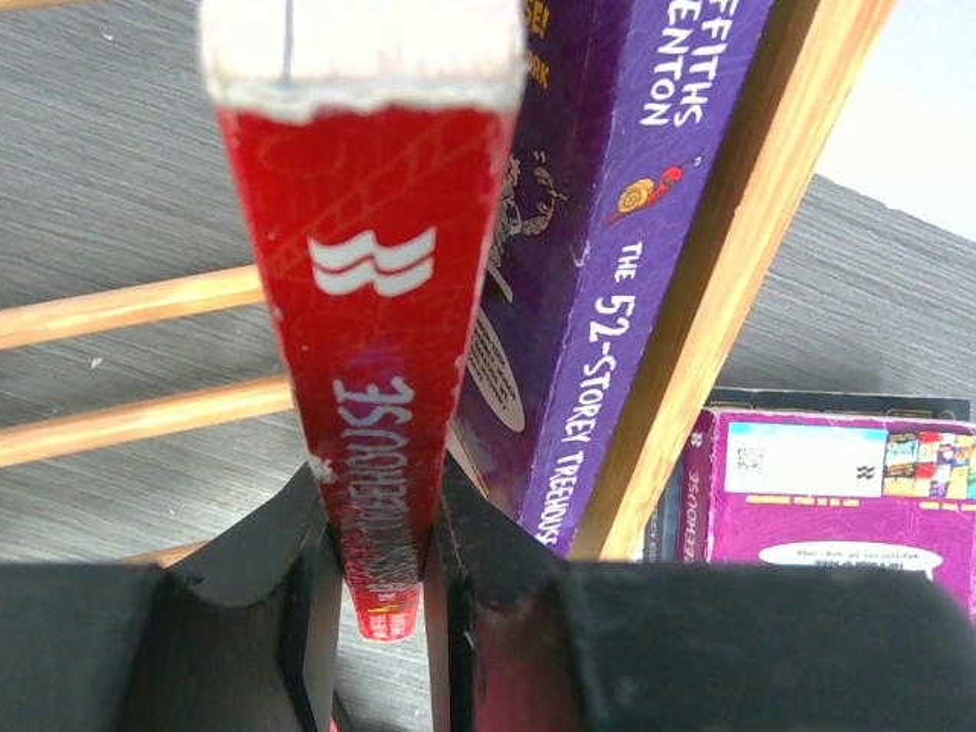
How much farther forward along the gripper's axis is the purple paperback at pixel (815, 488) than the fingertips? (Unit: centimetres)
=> Roughly 5.5 centimetres.
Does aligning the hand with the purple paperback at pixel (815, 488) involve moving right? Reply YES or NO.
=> YES
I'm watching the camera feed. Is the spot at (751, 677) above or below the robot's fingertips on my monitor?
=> Below.
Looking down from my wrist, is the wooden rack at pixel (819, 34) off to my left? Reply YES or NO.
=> NO
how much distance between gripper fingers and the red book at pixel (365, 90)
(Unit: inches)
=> Roughly 4.5 inches.
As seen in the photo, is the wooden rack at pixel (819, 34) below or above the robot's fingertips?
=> Above.
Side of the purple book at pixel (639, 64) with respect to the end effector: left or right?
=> right
